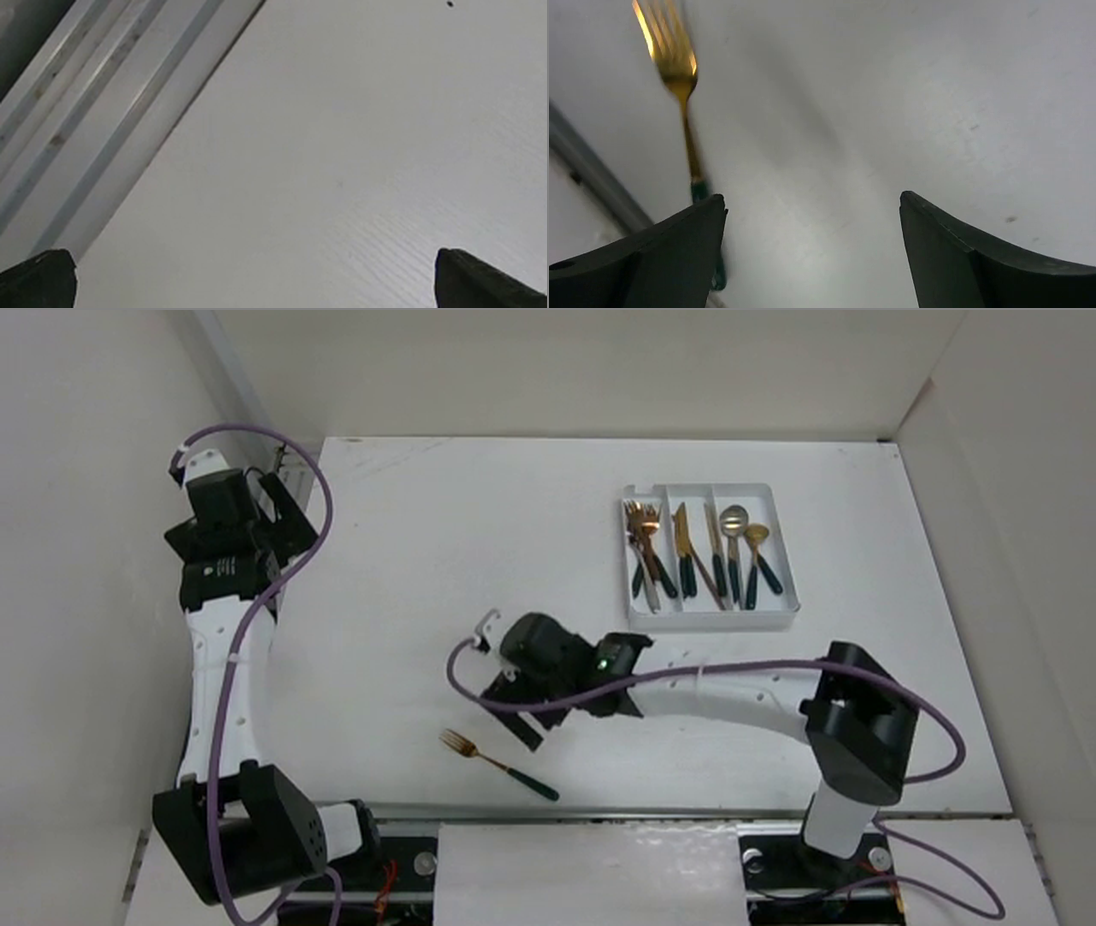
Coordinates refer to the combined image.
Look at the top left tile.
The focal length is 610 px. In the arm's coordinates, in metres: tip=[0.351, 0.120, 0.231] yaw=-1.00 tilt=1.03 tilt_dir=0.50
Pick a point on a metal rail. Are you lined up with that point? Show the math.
Metal rail: at (99, 108)
Going straight down, the gripper lands at: (224, 272)
Offset right in the picture ~ -0.079 m
Offset up in the picture ~ 0.102 m
Picture right, in the arm's axes = (cos(yaw), sin(yaw)) = (cos(-1.00), sin(-1.00)) = (0.540, -0.841)
Picture up, in the arm's axes = (-sin(yaw), cos(yaw)) = (0.841, 0.540)
Move = offset right * picture right + offset up * picture up = -0.079 * (0.540, -0.841) + 0.102 * (0.841, 0.540) = (0.043, 0.122) m
Goal = tip + move = (0.351, 0.120) + (0.043, 0.122) = (0.394, 0.242) m
Distance to move = sqrt(0.043**2 + 0.122**2) = 0.129 m
Lined up (within 0.02 m)? 0.129 >= 0.02, so no
